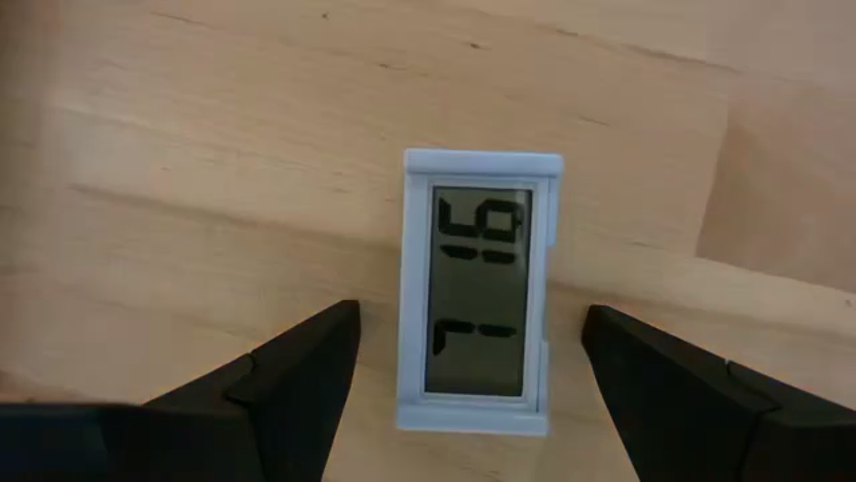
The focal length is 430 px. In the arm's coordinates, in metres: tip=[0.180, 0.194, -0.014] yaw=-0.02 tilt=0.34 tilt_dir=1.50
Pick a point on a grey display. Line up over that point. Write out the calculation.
Grey display: at (483, 291)
Where the gripper would land: (472, 320)
Offset right in the picture: about 0.001 m
Offset up in the picture: about 0.009 m
Picture right, in the arm's axes = (cos(yaw), sin(yaw)) = (cos(-0.02), sin(-0.02)) = (1.000, -0.020)
Picture up, in the arm's axes = (-sin(yaw), cos(yaw)) = (0.020, 1.000)
Move = offset right * picture right + offset up * picture up = 0.001 * (1.000, -0.020) + 0.009 * (0.020, 1.000) = (0.001, 0.009) m
Target = tip + move = (0.180, 0.194) + (0.001, 0.009) = (0.181, 0.203) m
Length of the move = sqrt(0.001^2 + 0.009^2) = 0.009 m
Lined up already (within 0.02 m)? 0.009 < 0.02, so yes
